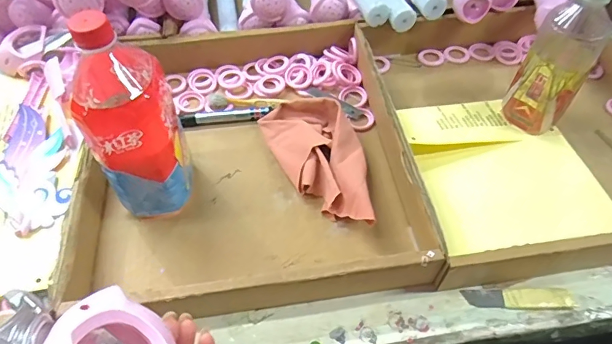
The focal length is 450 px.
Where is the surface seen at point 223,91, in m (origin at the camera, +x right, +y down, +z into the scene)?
(-0.112, -0.109, 0.607)

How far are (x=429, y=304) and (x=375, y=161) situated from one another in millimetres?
180

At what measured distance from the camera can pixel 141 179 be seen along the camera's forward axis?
1.443 ft

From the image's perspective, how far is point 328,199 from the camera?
0.486 meters

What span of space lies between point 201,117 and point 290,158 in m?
0.137

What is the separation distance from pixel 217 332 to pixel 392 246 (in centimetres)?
19.3

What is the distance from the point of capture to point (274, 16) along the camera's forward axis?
24.49 inches

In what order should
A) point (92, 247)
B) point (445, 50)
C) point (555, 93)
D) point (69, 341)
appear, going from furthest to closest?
point (445, 50), point (555, 93), point (92, 247), point (69, 341)

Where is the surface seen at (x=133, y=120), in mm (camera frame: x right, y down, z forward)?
(-146, -44, 379)

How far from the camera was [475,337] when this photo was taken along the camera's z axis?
419mm

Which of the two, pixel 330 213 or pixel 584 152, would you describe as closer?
pixel 330 213

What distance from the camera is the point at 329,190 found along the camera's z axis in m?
0.488

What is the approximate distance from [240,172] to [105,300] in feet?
1.010

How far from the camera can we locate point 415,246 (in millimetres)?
469

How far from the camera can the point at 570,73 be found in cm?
48.9

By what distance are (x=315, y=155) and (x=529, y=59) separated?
276 millimetres

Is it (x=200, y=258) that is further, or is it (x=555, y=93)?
(x=555, y=93)

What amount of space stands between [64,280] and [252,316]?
17.2 centimetres

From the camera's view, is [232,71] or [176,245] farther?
[232,71]

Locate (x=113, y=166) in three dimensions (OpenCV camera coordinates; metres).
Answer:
(-0.178, -0.005, 0.417)

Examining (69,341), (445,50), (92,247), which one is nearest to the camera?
(69,341)

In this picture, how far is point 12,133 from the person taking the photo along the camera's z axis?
1.644 feet

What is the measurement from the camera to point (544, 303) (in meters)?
0.432
